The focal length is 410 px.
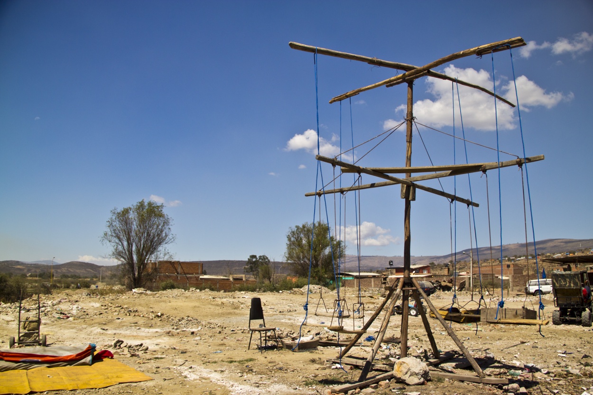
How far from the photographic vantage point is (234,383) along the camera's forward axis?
782 cm

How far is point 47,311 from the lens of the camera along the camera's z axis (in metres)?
19.4

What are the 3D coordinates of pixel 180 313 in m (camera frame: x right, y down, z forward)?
(-6.05, 6.02, 21.09)

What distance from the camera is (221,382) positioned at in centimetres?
792

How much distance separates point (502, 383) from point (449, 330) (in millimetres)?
1137

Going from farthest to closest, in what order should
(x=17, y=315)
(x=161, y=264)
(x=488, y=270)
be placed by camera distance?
(x=488, y=270) > (x=161, y=264) > (x=17, y=315)

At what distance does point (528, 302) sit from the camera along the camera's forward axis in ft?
80.0

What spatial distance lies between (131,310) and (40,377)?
42.6 ft

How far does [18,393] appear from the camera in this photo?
7043mm

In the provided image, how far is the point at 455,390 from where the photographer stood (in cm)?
666

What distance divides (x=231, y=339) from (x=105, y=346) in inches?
155

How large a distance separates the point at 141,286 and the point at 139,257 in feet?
8.43

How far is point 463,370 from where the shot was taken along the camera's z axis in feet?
25.8

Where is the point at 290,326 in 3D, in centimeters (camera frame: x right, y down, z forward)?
(-25, 542, 1712)

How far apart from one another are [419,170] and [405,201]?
0.92m

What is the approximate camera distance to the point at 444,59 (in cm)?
791

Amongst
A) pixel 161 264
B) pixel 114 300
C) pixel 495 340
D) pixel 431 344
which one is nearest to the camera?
pixel 431 344

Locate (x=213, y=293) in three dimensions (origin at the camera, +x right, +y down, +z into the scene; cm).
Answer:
(-662, 770, 3244)

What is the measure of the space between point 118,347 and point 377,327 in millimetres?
9270

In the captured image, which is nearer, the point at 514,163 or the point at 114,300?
the point at 514,163

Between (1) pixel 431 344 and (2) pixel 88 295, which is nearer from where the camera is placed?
(1) pixel 431 344

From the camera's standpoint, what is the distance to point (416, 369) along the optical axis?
7125 millimetres

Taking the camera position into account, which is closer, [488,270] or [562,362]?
[562,362]
